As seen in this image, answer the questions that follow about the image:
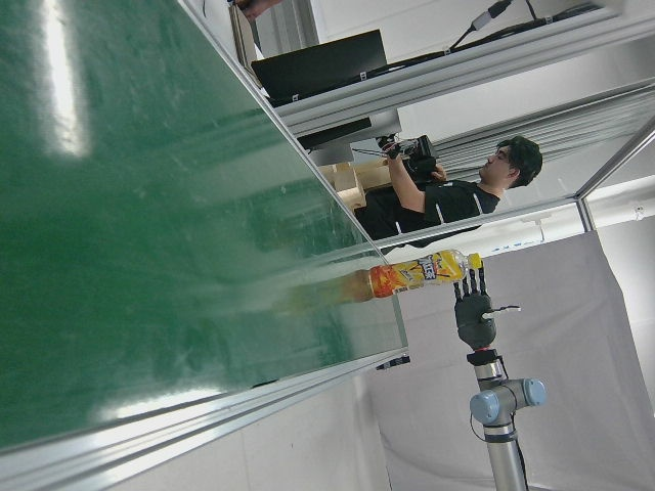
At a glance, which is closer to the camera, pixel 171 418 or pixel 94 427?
pixel 94 427

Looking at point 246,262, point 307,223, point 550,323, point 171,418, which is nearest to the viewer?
point 171,418

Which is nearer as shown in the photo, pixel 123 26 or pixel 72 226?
pixel 72 226

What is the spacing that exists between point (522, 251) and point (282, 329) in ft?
5.202

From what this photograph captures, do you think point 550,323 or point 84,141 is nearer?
point 84,141

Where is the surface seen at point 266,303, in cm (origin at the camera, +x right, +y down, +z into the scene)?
(-4.2, 3.9, 31.9)

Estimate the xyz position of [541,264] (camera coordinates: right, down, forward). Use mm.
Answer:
(772, 70, 1714)

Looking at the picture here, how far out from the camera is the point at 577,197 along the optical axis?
5.590 feet

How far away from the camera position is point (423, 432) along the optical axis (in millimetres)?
1693

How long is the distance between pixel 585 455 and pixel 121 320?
180.2 centimetres

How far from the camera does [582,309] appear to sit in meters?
1.650

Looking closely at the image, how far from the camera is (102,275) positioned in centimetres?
16.2

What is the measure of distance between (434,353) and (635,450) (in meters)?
0.701

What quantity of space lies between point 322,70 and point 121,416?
42.20 inches

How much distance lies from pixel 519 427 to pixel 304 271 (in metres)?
1.485

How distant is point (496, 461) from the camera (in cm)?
120.9

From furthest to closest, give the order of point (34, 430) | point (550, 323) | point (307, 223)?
point (550, 323) > point (307, 223) > point (34, 430)

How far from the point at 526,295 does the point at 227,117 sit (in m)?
1.606

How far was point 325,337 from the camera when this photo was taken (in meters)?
0.479

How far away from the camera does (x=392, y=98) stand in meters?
0.733

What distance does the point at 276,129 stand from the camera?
46.3cm

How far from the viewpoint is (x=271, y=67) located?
3.688ft

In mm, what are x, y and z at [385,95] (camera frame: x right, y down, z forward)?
(86, -230, 726)
